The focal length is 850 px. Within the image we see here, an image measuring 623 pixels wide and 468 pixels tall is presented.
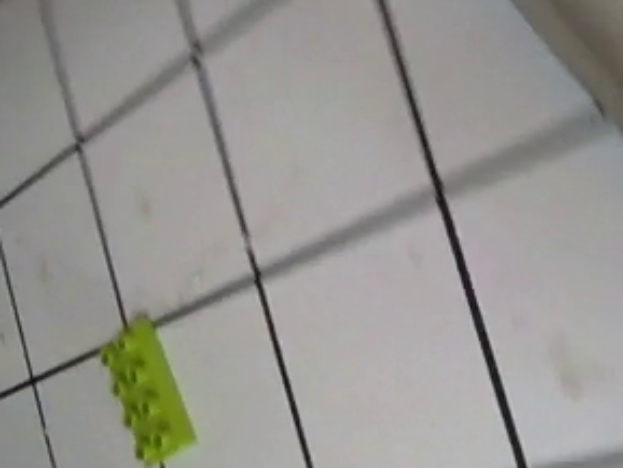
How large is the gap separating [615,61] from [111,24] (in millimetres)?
259

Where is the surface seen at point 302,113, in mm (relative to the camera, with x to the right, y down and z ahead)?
(-3, -46, 336)

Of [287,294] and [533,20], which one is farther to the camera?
[287,294]

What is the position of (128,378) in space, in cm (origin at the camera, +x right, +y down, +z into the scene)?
(-8.7, 7.0, 42.0)

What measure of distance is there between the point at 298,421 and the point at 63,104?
21.2 cm

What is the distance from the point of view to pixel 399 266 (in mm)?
306

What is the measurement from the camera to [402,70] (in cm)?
30.1

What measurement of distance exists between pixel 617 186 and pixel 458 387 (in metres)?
0.090

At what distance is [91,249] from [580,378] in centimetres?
27.2

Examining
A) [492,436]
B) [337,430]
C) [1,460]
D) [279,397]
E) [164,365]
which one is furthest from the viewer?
[1,460]

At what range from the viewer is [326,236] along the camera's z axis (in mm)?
330

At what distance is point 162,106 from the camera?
39.7 centimetres

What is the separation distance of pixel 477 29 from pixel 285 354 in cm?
15.1

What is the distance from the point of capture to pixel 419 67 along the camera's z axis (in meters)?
0.295

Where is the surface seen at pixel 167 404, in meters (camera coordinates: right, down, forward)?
(-0.066, 0.080, 0.405)

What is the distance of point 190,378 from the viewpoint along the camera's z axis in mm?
395

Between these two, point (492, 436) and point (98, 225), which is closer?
point (492, 436)

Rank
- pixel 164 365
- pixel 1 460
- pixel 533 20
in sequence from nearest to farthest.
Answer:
pixel 533 20 → pixel 164 365 → pixel 1 460

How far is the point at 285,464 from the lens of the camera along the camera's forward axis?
35.4 cm

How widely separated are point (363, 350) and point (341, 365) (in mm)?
13

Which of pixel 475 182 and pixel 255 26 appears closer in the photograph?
pixel 475 182

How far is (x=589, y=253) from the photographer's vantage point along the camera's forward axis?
9.95 inches

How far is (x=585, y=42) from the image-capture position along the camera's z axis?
0.823ft
